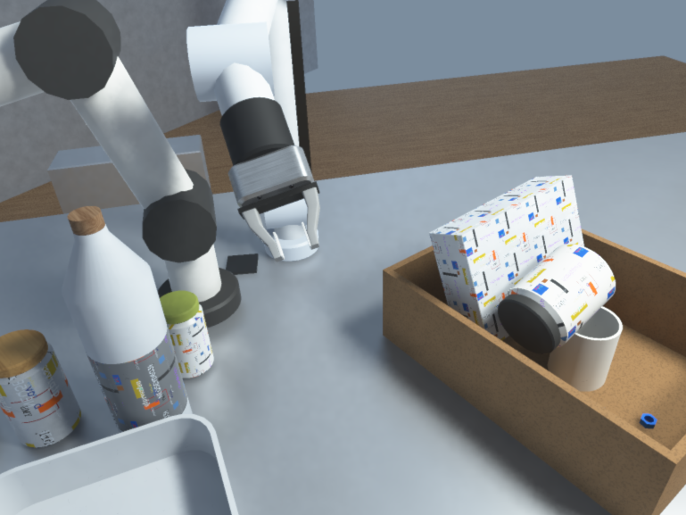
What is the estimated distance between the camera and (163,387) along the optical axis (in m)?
0.615

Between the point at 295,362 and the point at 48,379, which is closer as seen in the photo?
the point at 48,379

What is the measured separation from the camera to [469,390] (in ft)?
2.276

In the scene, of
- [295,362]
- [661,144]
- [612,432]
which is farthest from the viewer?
[661,144]

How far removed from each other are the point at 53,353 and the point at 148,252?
418mm

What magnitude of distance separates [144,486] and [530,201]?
582 millimetres

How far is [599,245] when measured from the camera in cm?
79.8

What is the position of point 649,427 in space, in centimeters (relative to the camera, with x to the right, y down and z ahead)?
(37.1, 20.5, 65.4)

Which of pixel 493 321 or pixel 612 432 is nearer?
pixel 612 432

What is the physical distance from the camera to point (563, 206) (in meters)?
0.738

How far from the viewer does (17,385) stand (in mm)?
609

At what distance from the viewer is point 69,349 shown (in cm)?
82.0

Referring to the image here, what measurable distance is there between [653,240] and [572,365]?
1.493 ft

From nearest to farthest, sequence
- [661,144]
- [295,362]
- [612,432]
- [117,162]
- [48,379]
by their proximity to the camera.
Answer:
[612,432] → [48,379] → [117,162] → [295,362] → [661,144]

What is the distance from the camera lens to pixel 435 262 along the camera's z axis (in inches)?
31.80

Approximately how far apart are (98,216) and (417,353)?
1.479ft

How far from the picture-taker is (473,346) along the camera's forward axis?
655 mm

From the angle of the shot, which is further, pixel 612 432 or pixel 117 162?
pixel 117 162

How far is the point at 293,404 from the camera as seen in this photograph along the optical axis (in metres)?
0.713

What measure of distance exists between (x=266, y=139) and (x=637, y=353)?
594 millimetres

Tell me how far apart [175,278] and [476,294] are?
0.450 metres

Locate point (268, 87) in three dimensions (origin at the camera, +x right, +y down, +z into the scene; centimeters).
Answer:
(-8.0, -18.5, 58.9)

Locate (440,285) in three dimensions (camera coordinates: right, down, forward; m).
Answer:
(0.151, 0.043, 0.841)
